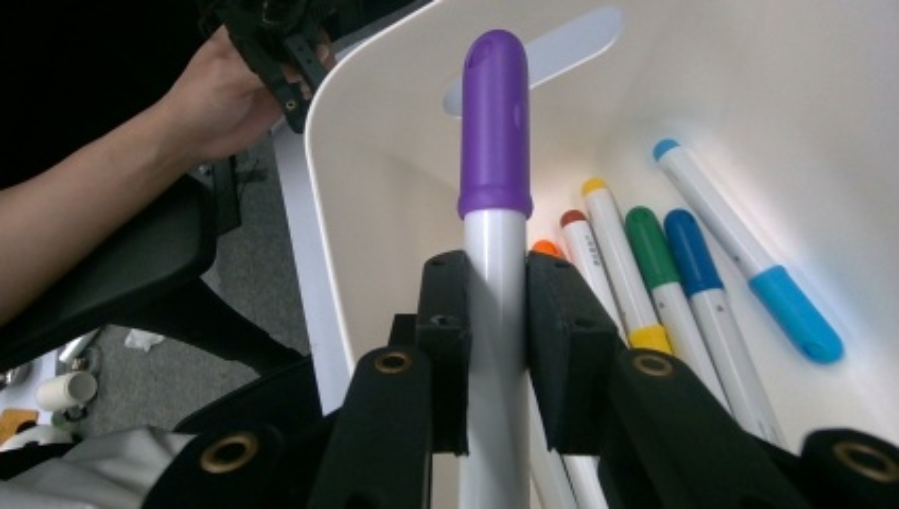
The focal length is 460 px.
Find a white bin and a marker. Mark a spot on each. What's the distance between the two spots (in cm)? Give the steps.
White bin: pixel (760, 79), depth ≈ 19.7 cm
Marker: pixel (813, 336), depth ≈ 20.1 cm
Difference across the image ≈ 11.4 cm
Depth difference = 20.1 - 19.7 = 0.4 cm
Total distance = √(difference across the image² + depth difference²) = √(11.4² + 0.4²) = 11.4 cm
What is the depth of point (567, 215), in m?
0.258
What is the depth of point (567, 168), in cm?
26.4
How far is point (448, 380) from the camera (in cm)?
7.5
